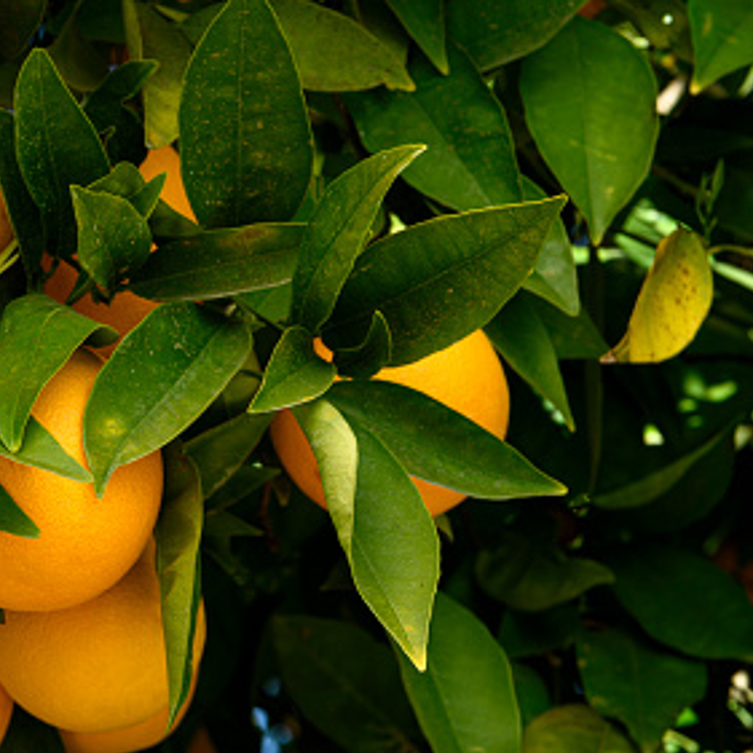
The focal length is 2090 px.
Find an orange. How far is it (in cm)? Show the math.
Pixel: (54, 510)
Edges: (25, 609), (97, 357)
Size in pixels = sqrt((97 - 25)^2 + (609 - 357)^2) = 262 px
Actual size: about 7.9 cm
Depth = focal length * actual size / size in pixels = 2090 * 7.9 / 262 = 63.0 cm
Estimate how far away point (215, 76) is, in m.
0.624
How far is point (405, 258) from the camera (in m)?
0.618
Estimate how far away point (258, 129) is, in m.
0.634
